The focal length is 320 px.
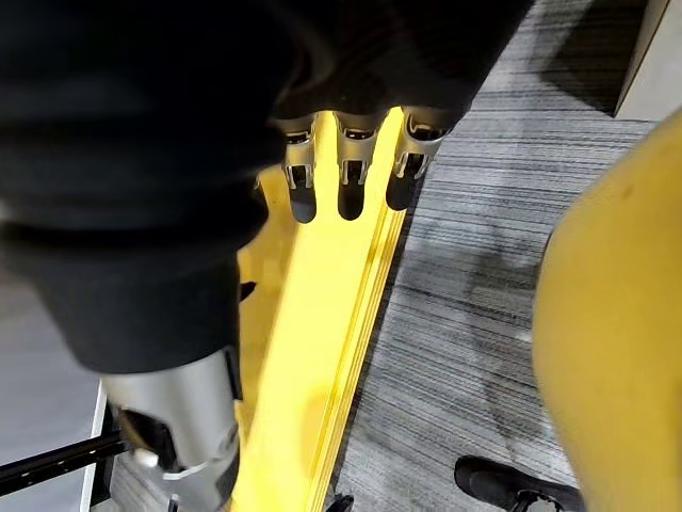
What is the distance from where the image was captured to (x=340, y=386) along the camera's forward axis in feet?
1.517

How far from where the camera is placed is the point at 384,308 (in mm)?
622

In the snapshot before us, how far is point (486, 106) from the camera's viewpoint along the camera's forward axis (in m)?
0.529

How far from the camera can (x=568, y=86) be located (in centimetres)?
47.0

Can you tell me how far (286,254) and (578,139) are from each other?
460 millimetres

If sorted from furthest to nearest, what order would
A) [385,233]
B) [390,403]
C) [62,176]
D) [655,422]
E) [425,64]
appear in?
[390,403] → [385,233] → [655,422] → [425,64] → [62,176]

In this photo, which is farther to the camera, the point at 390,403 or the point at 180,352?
the point at 390,403

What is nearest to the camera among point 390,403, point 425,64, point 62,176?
point 62,176

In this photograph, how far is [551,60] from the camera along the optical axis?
48.0 centimetres

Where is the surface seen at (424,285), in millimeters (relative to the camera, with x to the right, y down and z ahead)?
(169, 32, 584)

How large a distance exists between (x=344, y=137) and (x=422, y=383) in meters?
0.549

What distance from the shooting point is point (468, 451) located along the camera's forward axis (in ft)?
1.788

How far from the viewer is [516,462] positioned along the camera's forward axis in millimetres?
507

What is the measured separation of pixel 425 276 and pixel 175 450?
55.2 cm

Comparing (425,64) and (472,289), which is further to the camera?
(472,289)

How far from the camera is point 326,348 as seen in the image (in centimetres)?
45.7

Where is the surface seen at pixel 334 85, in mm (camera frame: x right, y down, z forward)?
(1, -38, 67)

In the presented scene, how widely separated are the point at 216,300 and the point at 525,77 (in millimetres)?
621

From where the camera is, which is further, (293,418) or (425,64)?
(293,418)

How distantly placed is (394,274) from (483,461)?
0.344 m

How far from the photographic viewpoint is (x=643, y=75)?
336 mm

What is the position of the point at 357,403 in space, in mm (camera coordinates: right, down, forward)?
(53, 278, 658)

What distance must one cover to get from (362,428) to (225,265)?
681mm
